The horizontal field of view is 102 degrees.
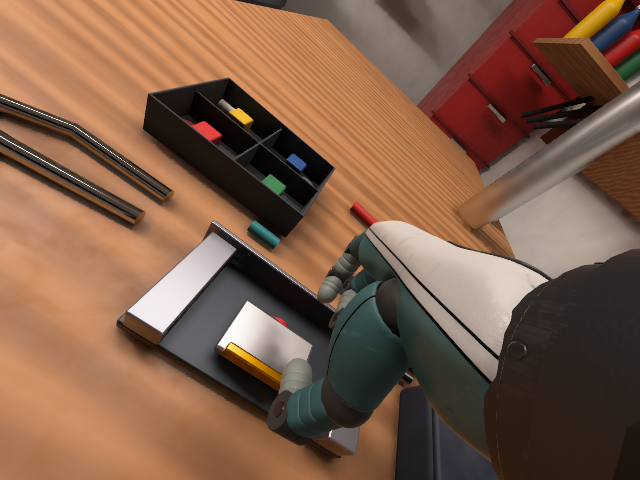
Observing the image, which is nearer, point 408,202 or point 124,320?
point 124,320

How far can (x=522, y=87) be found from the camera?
2.03 m

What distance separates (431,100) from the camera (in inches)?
110.95

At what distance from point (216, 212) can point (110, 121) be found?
0.16 m

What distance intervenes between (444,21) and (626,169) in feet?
10.34

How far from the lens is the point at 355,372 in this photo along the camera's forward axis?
89 mm

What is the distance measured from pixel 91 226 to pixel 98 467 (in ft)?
0.59

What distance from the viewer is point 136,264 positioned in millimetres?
231

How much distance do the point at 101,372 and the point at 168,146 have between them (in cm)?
25.4

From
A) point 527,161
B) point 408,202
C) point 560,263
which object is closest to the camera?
point 408,202

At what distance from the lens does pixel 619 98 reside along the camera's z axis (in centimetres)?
60.0

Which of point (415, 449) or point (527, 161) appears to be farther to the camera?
point (527, 161)

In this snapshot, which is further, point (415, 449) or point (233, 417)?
point (415, 449)

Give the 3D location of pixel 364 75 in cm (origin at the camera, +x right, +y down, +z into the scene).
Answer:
(21.7, -80.4, 126.4)

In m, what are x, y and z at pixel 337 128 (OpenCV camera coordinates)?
(0.046, -0.295, 0.683)

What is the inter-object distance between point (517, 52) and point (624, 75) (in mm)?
728

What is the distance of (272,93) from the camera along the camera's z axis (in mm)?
578

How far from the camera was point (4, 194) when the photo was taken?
0.673 ft

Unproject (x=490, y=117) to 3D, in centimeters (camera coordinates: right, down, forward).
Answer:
(145.3, -104.4, 220.4)

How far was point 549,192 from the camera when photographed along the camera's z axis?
1.67 metres

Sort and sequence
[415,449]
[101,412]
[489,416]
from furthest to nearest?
[415,449]
[101,412]
[489,416]

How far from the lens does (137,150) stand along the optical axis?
0.30 metres

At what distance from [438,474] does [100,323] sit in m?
0.30
